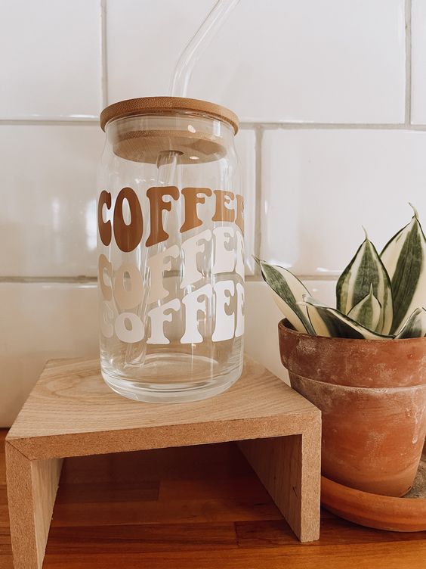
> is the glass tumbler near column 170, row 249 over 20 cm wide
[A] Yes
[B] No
[B] No
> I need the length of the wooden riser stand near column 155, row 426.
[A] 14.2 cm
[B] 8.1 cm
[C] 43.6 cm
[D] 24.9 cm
[A] 14.2 cm
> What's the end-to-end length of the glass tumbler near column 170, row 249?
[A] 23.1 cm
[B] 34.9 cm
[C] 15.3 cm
[C] 15.3 cm
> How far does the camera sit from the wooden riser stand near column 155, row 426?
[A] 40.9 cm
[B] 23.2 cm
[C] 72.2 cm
[B] 23.2 cm
